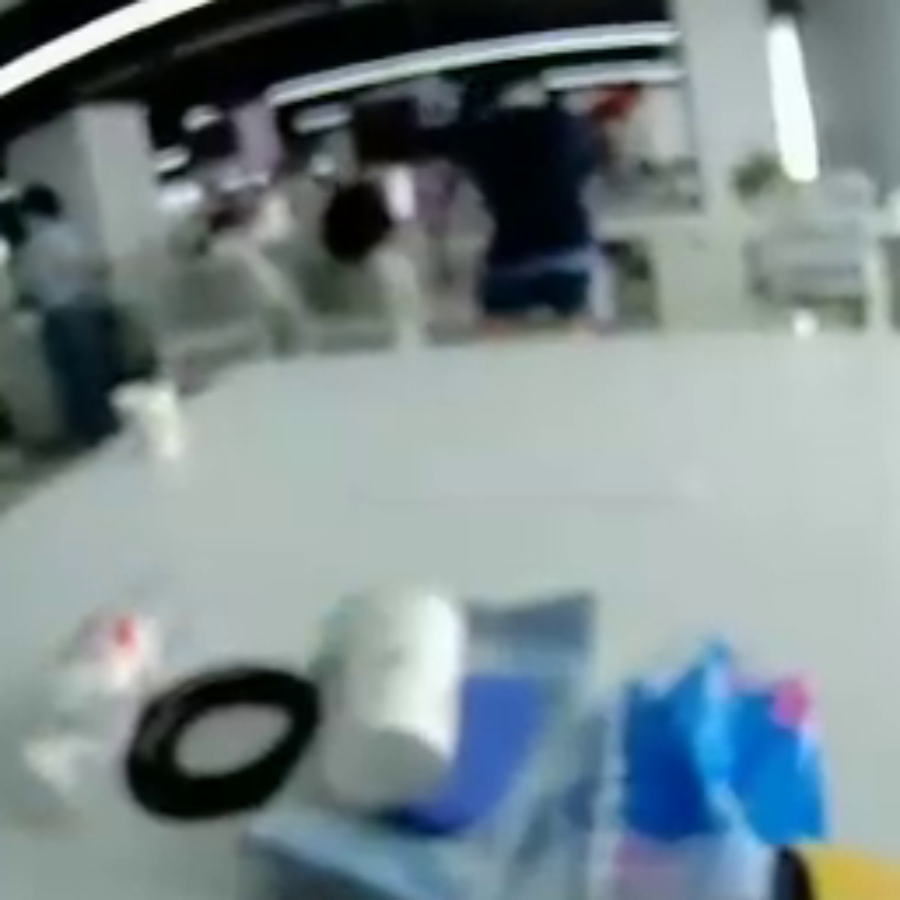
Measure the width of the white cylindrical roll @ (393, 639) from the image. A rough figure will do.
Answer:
Around 5 cm
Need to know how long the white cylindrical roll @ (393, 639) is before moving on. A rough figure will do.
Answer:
Around 10 cm
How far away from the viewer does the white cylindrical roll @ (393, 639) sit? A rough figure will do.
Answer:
Around 32 cm
